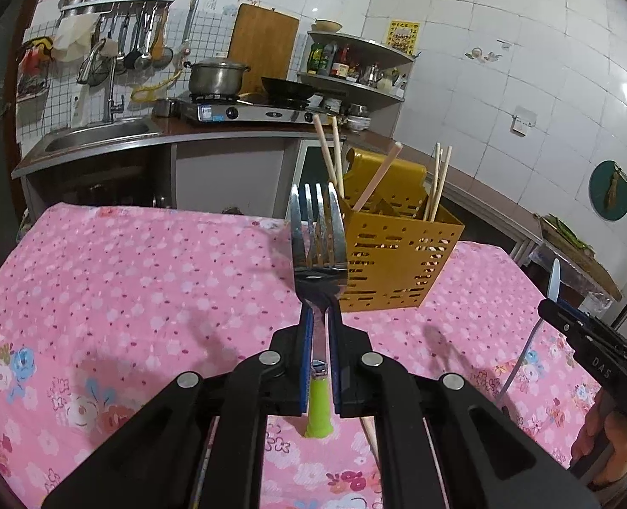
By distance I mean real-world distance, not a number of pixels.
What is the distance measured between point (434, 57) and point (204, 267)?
1.874 meters

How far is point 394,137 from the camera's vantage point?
1.688 metres

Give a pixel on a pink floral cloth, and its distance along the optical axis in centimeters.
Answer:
[128,291], 23.5 centimeters

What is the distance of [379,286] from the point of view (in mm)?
287

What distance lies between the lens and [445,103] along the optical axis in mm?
1335

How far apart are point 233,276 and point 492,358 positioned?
355 millimetres

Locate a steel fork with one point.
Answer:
(317, 232)

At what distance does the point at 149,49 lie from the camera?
0.745 metres

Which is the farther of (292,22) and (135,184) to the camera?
(292,22)

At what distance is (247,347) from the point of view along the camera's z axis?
0.230 metres

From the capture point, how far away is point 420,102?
1.448 metres

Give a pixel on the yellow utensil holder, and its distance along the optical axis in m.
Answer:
[398, 262], 0.272 m

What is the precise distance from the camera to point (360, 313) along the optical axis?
305mm

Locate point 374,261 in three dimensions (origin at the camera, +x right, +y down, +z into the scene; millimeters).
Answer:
(62, 7, 261)

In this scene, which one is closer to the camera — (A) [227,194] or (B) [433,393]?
(B) [433,393]

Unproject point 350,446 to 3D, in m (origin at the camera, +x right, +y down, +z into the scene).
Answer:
(0.029, 0.158, 0.171)

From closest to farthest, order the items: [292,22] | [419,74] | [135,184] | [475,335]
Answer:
[475,335] < [135,184] < [292,22] < [419,74]

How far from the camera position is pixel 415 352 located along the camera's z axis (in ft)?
0.876

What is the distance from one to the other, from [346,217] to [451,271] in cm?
30.3

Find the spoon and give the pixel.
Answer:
(554,283)

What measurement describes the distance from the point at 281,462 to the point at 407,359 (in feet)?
0.559
